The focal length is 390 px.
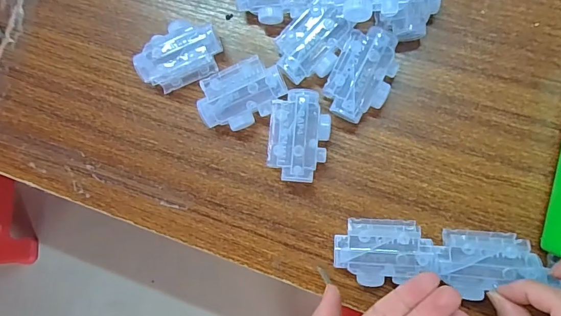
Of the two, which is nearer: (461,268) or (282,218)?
(461,268)

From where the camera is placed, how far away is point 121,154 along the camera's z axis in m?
0.341

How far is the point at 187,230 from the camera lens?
0.327 meters

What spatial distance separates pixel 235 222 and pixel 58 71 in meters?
0.209

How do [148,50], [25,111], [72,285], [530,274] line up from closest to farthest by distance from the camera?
[530,274] < [148,50] < [25,111] < [72,285]

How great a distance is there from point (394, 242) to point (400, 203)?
3.7cm

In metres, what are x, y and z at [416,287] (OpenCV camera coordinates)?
(0.087, 0.083, 0.251)

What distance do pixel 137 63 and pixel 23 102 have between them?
12.6 centimetres

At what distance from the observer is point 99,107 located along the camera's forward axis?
34.5 cm

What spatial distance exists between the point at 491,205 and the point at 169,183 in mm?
257

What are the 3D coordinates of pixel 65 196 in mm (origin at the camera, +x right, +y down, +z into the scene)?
(-187, 33, 342)

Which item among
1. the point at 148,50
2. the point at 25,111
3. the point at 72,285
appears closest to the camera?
the point at 148,50

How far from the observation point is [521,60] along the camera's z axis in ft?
0.976

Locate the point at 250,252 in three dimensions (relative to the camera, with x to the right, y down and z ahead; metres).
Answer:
(-0.024, 0.077, 0.320)

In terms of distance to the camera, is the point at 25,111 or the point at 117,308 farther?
the point at 117,308

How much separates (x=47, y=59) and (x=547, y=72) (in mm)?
415

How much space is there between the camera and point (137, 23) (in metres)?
0.344

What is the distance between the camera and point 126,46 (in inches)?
13.60

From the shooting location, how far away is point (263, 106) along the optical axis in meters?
0.312

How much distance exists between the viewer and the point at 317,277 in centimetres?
30.9

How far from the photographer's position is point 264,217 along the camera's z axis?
0.321 m

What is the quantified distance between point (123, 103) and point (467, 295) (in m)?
0.312

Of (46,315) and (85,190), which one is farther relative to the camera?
(46,315)
